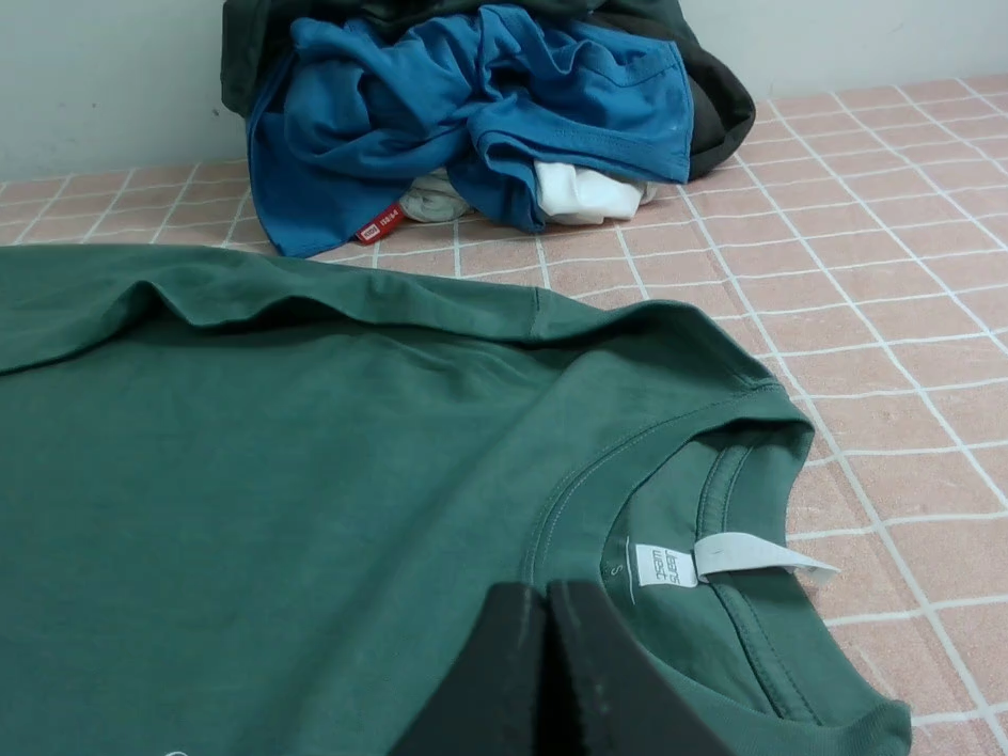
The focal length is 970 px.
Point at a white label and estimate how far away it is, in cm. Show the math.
Position in the image: (661, 564)
Edges: (637, 564), (693, 567)
Span in pixels = sqrt((693 - 637)^2 + (567 - 564)^2) = 56 px
True span ≈ 2.0 cm
Distance from the camera = focal length * true span / span in pixels = 970 * 2.0 / 56 = 34.6 cm
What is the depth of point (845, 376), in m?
0.432
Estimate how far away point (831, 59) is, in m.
0.743
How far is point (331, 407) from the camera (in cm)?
44.0
